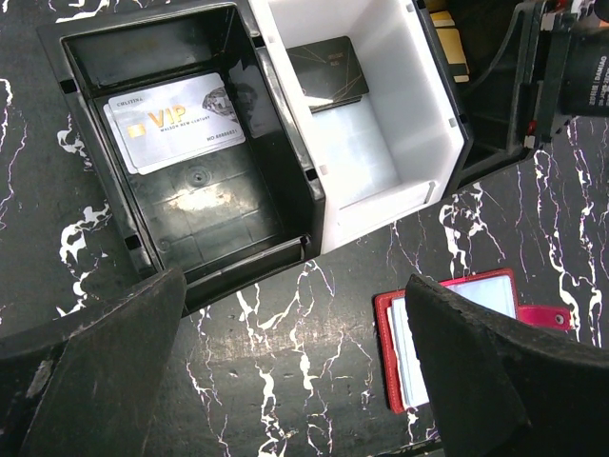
Does the white VIP card at (178, 121) measure under 24 millimetres across?
A) Yes B) No
B
Relative to the white VIP card at (178, 121), which way is the black card at (326, 66) in the photo: right or left?
A) left B) right
B
